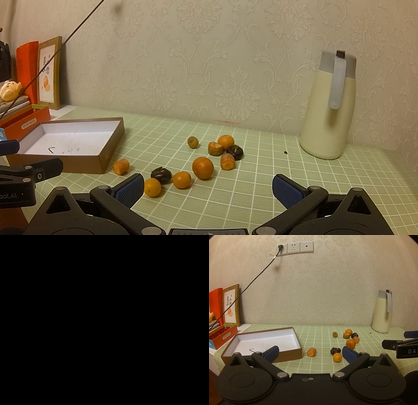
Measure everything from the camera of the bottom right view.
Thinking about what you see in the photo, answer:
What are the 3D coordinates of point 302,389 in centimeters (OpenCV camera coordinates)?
(-0.5, 3.9, 4.7)

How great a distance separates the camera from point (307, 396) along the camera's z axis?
0.138 feet

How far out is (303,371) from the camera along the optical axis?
281 mm

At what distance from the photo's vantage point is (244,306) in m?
0.666

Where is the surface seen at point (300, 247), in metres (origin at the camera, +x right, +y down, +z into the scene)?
(-0.074, -0.492, 0.490)

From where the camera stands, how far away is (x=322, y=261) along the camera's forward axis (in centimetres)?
52.2

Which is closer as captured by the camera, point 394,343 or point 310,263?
point 394,343

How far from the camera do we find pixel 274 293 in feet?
2.022

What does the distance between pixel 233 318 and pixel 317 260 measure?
2.585ft

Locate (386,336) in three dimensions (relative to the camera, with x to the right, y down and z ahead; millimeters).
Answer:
(448, 78, 455)

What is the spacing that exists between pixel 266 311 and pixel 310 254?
49.8 cm

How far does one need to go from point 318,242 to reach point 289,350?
654mm

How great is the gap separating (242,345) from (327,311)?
1.803ft

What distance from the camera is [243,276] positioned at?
1.892 ft

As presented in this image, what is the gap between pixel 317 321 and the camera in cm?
66.0

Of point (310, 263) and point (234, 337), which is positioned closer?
point (234, 337)

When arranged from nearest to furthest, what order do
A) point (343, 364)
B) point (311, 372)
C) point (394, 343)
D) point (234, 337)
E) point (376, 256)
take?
point (394, 343) → point (311, 372) → point (343, 364) → point (234, 337) → point (376, 256)

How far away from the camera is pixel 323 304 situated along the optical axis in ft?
2.029

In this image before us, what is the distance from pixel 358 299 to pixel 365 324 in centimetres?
19.2

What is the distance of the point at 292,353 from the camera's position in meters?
0.321

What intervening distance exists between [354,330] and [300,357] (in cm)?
38.8

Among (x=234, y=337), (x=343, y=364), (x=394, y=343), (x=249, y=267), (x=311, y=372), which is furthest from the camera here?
(x=249, y=267)

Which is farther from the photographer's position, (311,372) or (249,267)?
(249,267)
